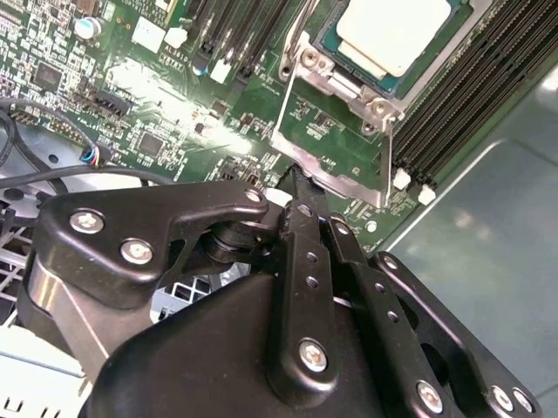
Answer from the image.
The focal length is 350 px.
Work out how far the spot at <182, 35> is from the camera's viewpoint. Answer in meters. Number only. 0.150
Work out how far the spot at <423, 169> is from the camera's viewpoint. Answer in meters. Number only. 0.209
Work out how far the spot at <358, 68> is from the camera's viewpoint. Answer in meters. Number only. 0.173
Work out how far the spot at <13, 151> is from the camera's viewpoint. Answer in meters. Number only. 0.192
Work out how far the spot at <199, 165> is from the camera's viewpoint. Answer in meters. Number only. 0.204
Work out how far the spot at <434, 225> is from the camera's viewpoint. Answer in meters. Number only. 0.210
